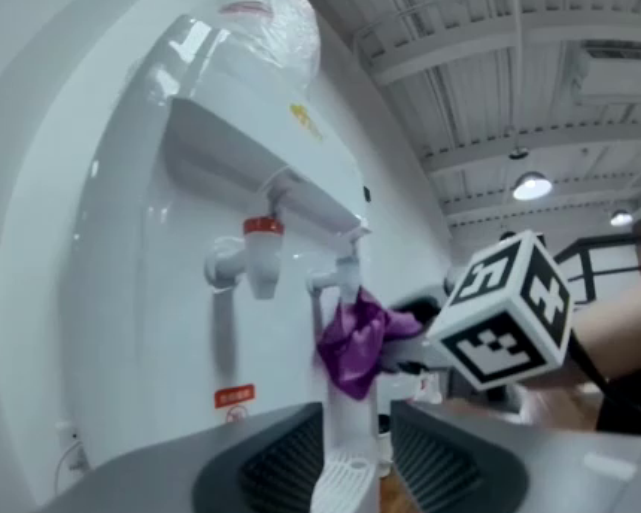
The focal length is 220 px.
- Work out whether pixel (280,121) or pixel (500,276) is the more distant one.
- pixel (280,121)
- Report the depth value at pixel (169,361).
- ~0.109 meters
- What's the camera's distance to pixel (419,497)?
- ~0.059 meters
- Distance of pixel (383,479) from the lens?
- ~0.519 meters
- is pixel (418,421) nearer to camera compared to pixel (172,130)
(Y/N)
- Y
